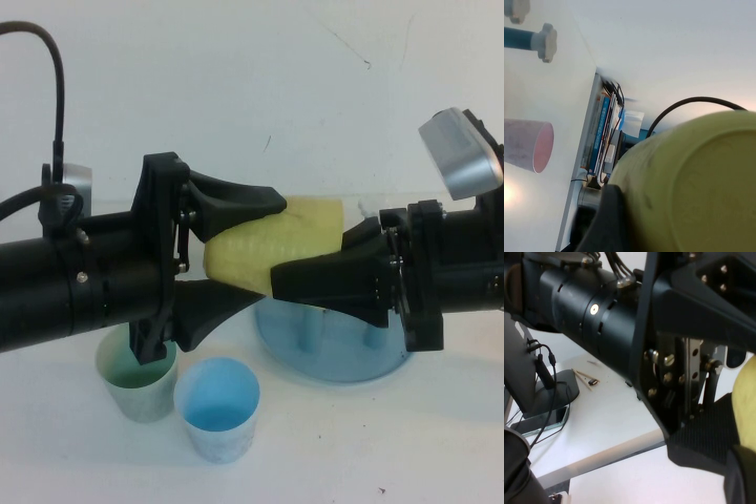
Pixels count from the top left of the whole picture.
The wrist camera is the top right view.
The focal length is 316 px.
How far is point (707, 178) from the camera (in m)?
0.094
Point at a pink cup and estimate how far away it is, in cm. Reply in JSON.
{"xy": [520, 144], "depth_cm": 43.7}
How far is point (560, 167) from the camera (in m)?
0.874
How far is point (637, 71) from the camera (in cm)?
97.3
